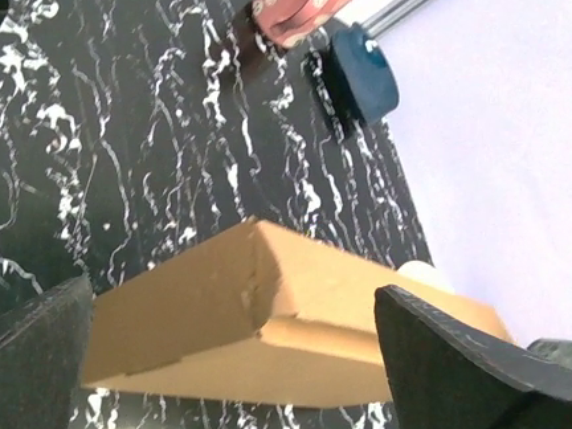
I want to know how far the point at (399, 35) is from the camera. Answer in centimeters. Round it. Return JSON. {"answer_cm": 94}
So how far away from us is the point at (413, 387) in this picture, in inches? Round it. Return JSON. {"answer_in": 5}
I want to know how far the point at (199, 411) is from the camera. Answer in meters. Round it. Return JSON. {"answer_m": 0.40}
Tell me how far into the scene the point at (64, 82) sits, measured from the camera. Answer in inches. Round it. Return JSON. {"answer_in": 17}
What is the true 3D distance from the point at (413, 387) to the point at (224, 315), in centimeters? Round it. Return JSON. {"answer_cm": 14}
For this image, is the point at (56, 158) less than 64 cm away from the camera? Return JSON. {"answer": true}
